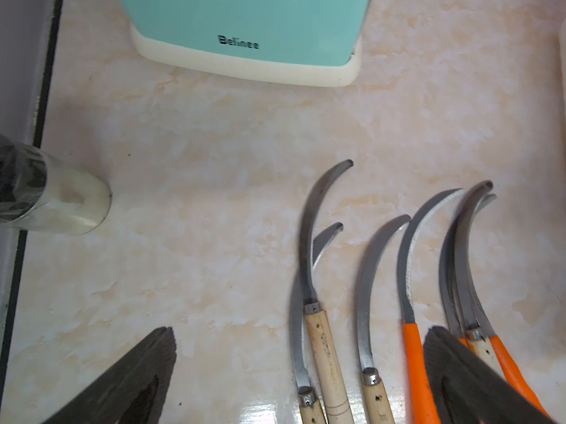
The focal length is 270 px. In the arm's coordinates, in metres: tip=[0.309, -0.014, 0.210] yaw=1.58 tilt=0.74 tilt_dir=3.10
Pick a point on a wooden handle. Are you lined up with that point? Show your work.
Wooden handle: pixel (326, 359)
Where the gripper would land if lowered straight down: (286, 295)
Offset right in the picture ≈ 0.038 m
Offset up in the picture ≈ -0.053 m
Picture right, in the arm's axes = (cos(yaw), sin(yaw)) = (cos(1.58), sin(1.58)) = (-0.009, 1.000)
Picture up, in the arm's axes = (-sin(yaw), cos(yaw)) = (-1.000, -0.009)
Move = offset right × picture right + offset up × picture up = 0.038 × (-0.009, 1.000) + (-0.053) × (-1.000, -0.009) = (0.053, 0.038) m
New position = tip + move = (0.309, -0.014) + (0.053, 0.038) = (0.362, 0.024) m
Length of the move = √(0.053² + 0.038²) = 0.065 m
Lined up (within 0.02 m)? 0.065 ≥ 0.02, so no
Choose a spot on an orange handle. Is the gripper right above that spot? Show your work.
Orange handle: pixel (426, 411)
Where the gripper would land if lowered straight down: (286, 295)
Offset right in the picture ≈ 0.135 m
Offset up in the picture ≈ -0.098 m
Picture right, in the arm's axes = (cos(yaw), sin(yaw)) = (cos(1.58), sin(1.58)) = (-0.009, 1.000)
Picture up, in the arm's axes = (-sin(yaw), cos(yaw)) = (-1.000, -0.009)
Move = offset right × picture right + offset up × picture up = 0.135 × (-0.009, 1.000) + (-0.098) × (-1.000, -0.009) = (0.097, 0.136) m
New position = tip + move = (0.309, -0.014) + (0.097, 0.136) = (0.406, 0.122) m
Length of the move = √(0.097² + 0.136²) = 0.167 m
Lined up (within 0.02 m)? 0.167 ≥ 0.02, so no
